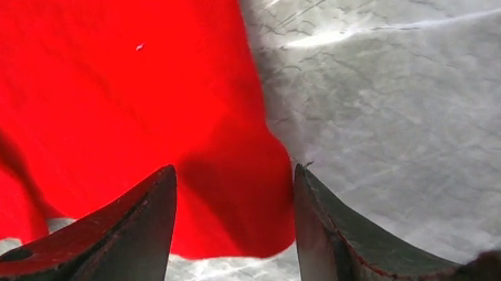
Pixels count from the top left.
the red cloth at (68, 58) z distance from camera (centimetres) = 14.7
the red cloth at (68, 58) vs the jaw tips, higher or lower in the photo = higher
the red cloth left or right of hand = left
